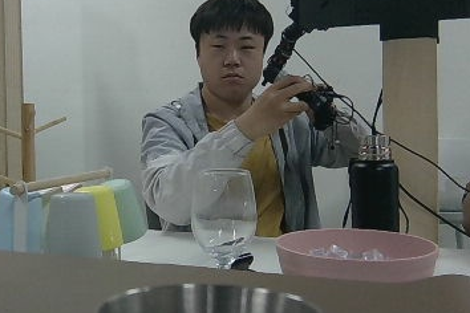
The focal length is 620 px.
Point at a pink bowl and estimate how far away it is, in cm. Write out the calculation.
Location: (409, 260)
Edge pixels: (276, 248), (436, 260)
Size in pixels = √((436 − 276)² + (260 − 248)²) = 160 px
True size ≈ 18.3 cm
Depth = focal length × true size / size in pixels = 620 × 18.3 / 160 = 70.9 cm
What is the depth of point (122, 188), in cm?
90.5
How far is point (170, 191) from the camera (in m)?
1.306
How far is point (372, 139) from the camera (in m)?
0.944
